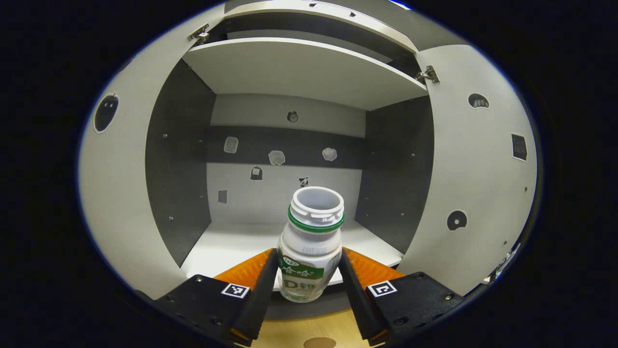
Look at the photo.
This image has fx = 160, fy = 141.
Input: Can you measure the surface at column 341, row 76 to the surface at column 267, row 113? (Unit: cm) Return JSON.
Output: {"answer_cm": 23.5}
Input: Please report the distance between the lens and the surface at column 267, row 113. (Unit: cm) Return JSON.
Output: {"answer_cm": 39.7}
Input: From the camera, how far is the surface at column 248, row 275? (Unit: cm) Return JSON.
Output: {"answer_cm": 8.3}
